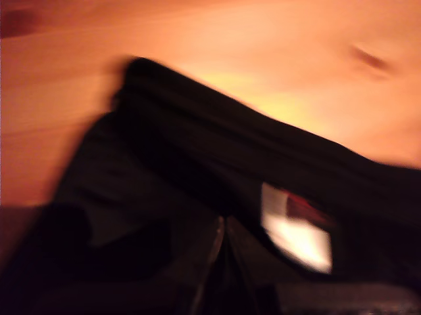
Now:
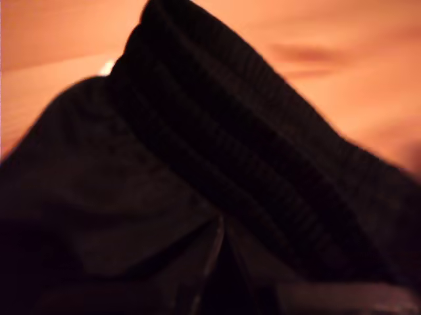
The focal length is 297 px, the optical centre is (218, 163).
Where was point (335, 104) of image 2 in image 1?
[380, 99]
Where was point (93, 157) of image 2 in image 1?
[225, 116]
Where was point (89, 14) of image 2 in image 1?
[224, 31]
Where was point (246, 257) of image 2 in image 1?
on the gripper
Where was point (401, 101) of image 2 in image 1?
out of view
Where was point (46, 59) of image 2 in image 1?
[200, 58]
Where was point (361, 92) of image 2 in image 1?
[401, 93]
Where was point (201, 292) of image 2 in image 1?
on the gripper
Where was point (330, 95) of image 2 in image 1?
[377, 92]
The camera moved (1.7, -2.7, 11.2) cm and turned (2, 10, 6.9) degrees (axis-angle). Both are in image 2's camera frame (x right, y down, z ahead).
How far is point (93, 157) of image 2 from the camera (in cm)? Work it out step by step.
In image 1: (225, 116)
Lens distortion: small
Without the rotation = (225, 116) rotated by (-2, -10, -6.9) degrees = (168, 129)
Shift in x = 168 - 93 = 75 px
Pixels from centre = 168 - 218 = -50 px
Depth = (focal length * move right - pixels from centre * move ahead) / shift = (297 * 1.7 - (-50) * 11.2) / 75 = (504.9 - (-560)) / 75 = 1064.9 / 75 = 14.2 cm
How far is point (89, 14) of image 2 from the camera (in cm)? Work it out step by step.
In image 1: (224, 31)
Lens distortion: small
Without the rotation = (224, 31) rotated by (-2, -10, -6.9) degrees = (157, 45)
Shift in x = 157 - 89 = 68 px
Pixels from centre = 157 - 218 = -61 px
Depth = (focal length * move right - pixels from centre * move ahead) / shift = (297 * 1.7 - (-61) * 11.2) / 68 = (504.9 - (-683.2)) / 68 = 1188.1 / 68 = 17.5 cm
